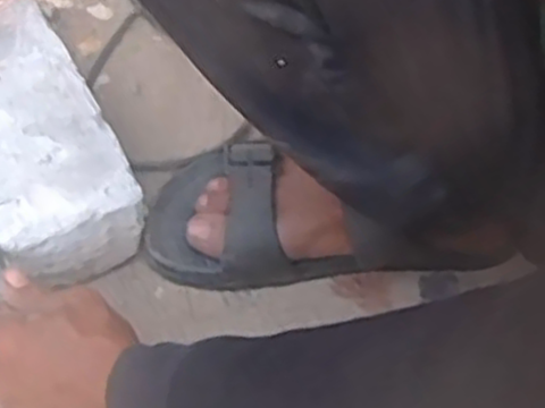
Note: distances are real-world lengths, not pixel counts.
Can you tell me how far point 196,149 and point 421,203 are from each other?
22.0cm

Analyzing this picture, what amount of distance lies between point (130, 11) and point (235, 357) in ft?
1.39

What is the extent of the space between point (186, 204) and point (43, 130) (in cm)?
13.2

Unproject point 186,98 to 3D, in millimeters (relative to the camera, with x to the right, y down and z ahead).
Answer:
(-73, -88, 689)

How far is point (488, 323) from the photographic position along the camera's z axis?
0.31m

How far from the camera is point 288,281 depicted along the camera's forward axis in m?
0.62

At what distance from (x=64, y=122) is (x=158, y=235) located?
0.375ft

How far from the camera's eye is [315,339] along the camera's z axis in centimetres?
36.4

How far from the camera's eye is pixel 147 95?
2.260 ft

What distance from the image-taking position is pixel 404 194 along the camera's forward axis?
1.643 feet

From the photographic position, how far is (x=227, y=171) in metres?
0.64

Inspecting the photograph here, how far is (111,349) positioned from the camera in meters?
0.42

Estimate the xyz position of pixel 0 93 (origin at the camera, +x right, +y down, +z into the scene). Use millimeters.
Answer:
(-184, -75, 550)

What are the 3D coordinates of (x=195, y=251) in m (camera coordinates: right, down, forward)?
(-0.057, 0.034, 0.609)

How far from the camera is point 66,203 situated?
0.52 m

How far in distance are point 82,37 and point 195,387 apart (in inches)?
16.55

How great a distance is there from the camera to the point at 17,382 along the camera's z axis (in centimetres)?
42.4
